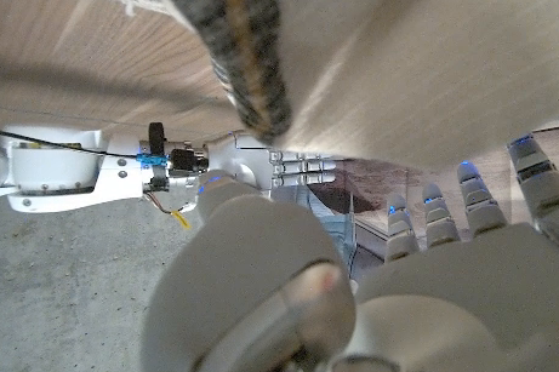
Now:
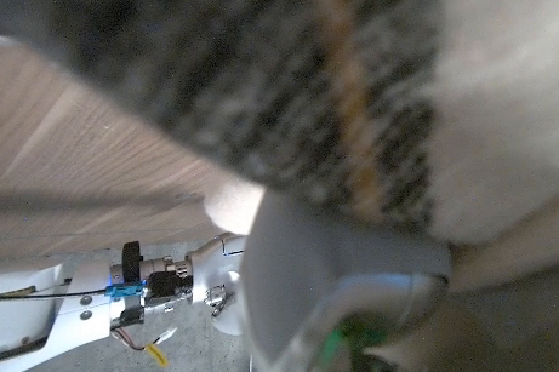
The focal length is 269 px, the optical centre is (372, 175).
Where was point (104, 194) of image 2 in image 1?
[138, 84]
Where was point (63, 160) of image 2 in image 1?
[101, 43]
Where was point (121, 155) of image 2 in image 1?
[149, 45]
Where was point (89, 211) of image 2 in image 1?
[126, 100]
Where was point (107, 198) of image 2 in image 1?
[140, 88]
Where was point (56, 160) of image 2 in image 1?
[95, 42]
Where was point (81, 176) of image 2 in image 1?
[117, 62]
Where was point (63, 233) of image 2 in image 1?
[107, 119]
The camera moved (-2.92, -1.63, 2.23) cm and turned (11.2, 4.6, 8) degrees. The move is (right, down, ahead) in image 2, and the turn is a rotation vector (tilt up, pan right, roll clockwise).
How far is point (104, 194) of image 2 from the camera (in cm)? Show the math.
Match in image 1: (138, 84)
Lens distortion: small, but non-square pixels can throw off triangulation
Depth by eye ~ 30.8 cm
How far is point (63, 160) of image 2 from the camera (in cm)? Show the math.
Match in image 1: (101, 43)
Lens distortion: small, but non-square pixels can throw off triangulation
Depth by eye ~ 22.3 cm
